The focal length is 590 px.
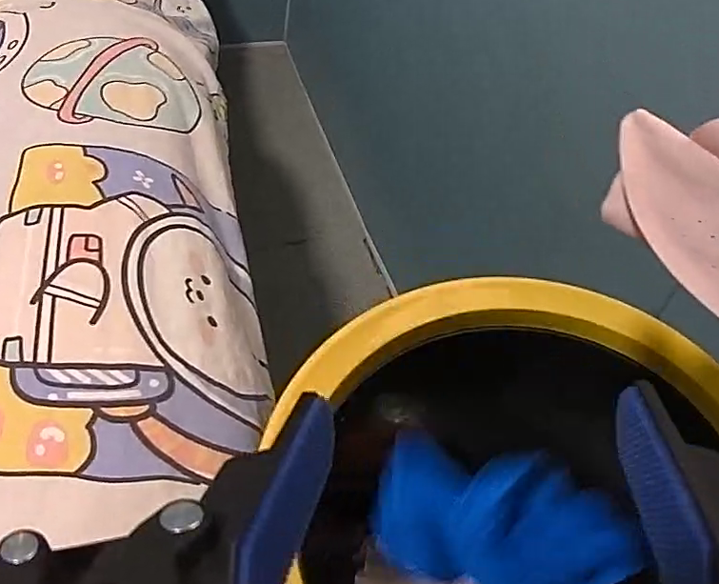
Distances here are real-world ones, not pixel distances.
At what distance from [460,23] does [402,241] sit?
393 millimetres

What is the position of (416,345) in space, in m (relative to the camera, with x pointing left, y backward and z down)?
(-0.029, -0.297, 0.027)

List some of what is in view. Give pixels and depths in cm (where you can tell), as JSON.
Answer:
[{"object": "crumpled blue glove", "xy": [503, 522]}, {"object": "bed", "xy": [112, 217], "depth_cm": 34.9}]

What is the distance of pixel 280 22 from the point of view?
1.612 metres

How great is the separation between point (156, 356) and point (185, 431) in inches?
1.77

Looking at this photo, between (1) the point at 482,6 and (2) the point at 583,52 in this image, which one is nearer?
(2) the point at 583,52

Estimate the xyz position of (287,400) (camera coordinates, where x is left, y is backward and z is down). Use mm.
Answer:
(32, -246, 46)

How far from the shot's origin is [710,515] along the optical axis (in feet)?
0.227

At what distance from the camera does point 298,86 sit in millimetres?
1490

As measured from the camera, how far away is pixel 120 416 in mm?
264

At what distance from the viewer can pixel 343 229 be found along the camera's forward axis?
1135 millimetres

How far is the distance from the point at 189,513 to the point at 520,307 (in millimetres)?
254

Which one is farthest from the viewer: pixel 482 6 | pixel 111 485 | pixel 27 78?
pixel 482 6

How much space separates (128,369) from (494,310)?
0.640 feet

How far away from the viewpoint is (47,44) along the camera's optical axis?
0.488 meters

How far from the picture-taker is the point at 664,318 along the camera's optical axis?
0.428 metres

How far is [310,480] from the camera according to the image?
103 mm

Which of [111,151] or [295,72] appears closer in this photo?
[111,151]
